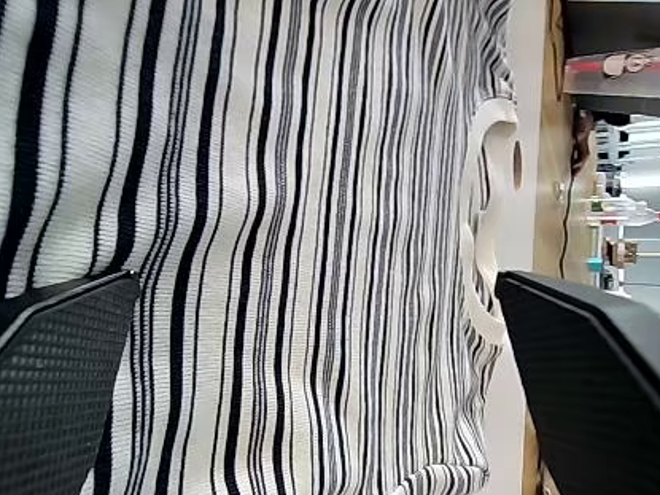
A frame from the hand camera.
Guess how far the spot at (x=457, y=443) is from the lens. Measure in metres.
0.291

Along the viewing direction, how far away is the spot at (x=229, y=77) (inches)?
4.8

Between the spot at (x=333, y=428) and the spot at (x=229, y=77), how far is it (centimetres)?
12.1

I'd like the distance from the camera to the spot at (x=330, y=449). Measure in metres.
0.166

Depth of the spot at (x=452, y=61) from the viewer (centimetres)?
26.1

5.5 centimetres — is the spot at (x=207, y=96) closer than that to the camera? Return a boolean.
false

